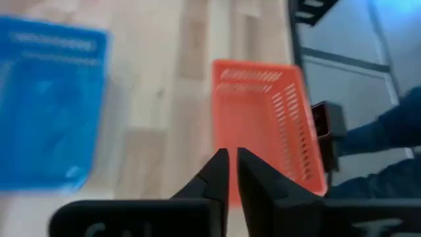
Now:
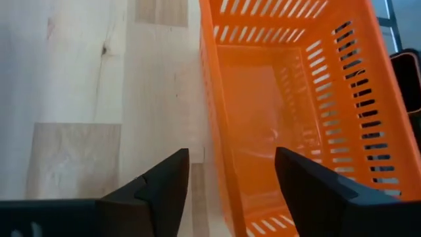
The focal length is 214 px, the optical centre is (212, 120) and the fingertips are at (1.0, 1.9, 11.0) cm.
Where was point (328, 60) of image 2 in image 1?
[284, 104]
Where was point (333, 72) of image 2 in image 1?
[286, 111]
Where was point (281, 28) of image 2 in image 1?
[257, 86]
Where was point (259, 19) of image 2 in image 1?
[244, 80]
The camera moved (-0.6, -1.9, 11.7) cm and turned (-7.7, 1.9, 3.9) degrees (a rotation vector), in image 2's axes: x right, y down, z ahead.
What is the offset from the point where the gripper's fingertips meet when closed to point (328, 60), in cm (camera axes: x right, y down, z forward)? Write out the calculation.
Match in image 1: (284, 104)
Lens distortion: small
With the camera's turn undone = (284, 104) rotated by (7.7, -1.9, -3.9) degrees = (275, 70)
Disparity in x = 275 - 328 = -53 px
Pixels from centre = 275 - 212 = 63 px
Depth = (focal length * move right - pixels from centre * move ahead) / disparity = (214 * (-0.6) - 63 * 11.7) / (-53) = (-128.4 - 737.1) / (-53) = -865.5 / (-53) = 16.3 cm
Right of the camera = (x - centre x) * depth / focal length = (328 - 212) * 16.3 / 214 = 8.8 cm
Down from the camera = (y - centre y) * depth / focal length = (60 - 120) * 16.3 / 214 = -4.6 cm
From the fingertips = (right, down, depth) - fingertips = (8.8, -4.6, 16.3) - (1.0, 1.9, 11.0) = (7.8, -6.5, 5.3) cm
Between the fingers? no
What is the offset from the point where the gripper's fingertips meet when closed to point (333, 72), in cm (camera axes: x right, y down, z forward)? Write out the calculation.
Match in image 1: (286, 111)
Lens distortion: small
With the camera's turn undone = (286, 111) rotated by (7.7, -1.9, -3.9) degrees = (278, 77)
Disparity in x = 278 - 333 = -55 px
Pixels from centre = 278 - 212 = 66 px
Depth = (focal length * move right - pixels from centre * move ahead) / disparity = (214 * (-0.6) - 66 * 11.7) / (-55) = (-128.4 - 772.2) / (-55) = -900.6 / (-55) = 16.4 cm
Right of the camera = (x - centre x) * depth / focal length = (333 - 212) * 16.4 / 214 = 9.3 cm
Down from the camera = (y - centre y) * depth / focal length = (72 - 120) * 16.4 / 214 = -3.7 cm
From the fingertips = (right, down, depth) - fingertips = (9.3, -3.7, 16.4) - (1.0, 1.9, 11.0) = (8.3, -5.6, 5.4) cm
Between the fingers? no
